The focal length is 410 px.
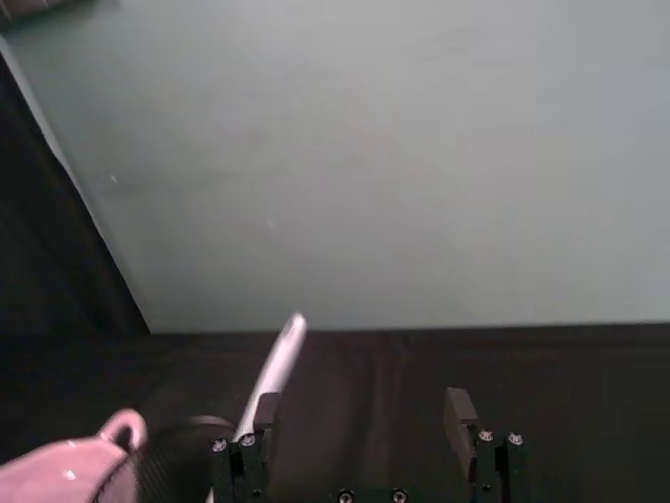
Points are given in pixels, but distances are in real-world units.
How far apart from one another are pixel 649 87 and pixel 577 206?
7.28 inches

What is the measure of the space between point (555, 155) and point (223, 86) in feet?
1.81

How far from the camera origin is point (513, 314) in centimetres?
76.6

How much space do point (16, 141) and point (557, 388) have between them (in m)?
0.97

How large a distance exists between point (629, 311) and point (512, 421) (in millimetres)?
528

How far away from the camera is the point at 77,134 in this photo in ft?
2.70

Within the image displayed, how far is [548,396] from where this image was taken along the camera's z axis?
345mm

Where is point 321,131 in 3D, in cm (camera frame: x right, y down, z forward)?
(-2.1, -20.4, 69.7)

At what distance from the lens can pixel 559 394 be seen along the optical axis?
0.34 meters

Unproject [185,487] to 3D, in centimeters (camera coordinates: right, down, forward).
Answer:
(-9.7, 15.3, 26.6)

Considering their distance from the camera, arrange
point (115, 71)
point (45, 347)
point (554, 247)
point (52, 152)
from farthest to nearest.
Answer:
point (52, 152), point (115, 71), point (554, 247), point (45, 347)

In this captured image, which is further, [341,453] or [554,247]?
[554,247]

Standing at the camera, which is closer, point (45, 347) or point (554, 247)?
point (45, 347)

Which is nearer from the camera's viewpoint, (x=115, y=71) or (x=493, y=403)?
(x=493, y=403)

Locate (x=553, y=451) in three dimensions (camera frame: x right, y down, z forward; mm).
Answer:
(164, 149, 306)

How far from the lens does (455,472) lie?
31.1cm

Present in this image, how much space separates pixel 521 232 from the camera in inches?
27.27

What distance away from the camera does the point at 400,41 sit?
60.9cm

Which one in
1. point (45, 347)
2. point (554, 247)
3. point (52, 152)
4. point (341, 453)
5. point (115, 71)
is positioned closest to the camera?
point (341, 453)

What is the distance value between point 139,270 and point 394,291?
584mm

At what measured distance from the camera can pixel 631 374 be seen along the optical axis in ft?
1.13

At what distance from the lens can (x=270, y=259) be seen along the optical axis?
84.1 cm

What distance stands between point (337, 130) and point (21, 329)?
2.522 feet
